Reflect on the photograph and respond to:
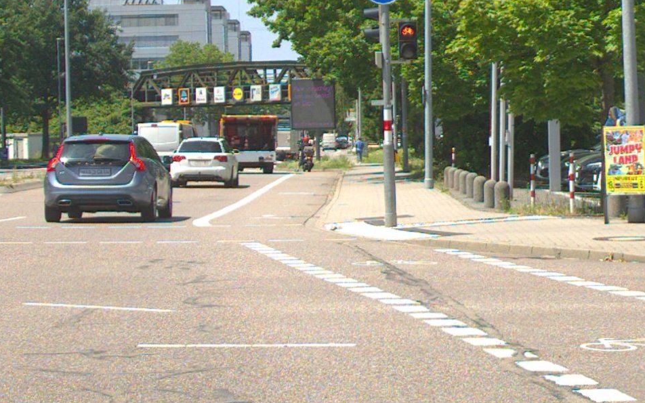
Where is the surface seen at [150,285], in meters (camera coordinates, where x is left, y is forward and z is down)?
(1.54, 20.95, 0.75)

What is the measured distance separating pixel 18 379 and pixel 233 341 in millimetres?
2361

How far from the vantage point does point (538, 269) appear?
74.2 feet

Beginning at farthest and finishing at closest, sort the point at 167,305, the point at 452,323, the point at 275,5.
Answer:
the point at 275,5, the point at 167,305, the point at 452,323

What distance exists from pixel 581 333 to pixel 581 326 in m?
0.53

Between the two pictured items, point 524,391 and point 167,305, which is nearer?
point 524,391

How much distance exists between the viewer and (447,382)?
42.1 ft

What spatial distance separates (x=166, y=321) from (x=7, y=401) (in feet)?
15.8

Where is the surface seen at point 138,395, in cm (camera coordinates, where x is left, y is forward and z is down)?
(99, 1254, 103)

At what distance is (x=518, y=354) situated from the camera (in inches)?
566

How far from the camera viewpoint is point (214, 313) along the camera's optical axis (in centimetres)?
1773

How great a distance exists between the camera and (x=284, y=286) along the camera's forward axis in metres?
20.7

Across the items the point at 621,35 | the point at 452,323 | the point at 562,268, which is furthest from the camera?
the point at 621,35

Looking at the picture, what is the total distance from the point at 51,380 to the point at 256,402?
1.56 meters

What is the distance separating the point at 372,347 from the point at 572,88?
18707mm

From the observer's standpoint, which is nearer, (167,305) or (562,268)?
(167,305)

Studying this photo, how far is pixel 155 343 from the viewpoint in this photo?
15328 mm

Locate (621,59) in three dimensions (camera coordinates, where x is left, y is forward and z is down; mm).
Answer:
(-4483, 34656, -2121)

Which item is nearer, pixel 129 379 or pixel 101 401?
pixel 101 401

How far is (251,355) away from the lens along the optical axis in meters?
14.4

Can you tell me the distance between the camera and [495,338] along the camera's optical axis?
50.6 ft

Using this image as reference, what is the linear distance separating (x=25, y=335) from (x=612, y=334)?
157 inches

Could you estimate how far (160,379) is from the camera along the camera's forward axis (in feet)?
43.4
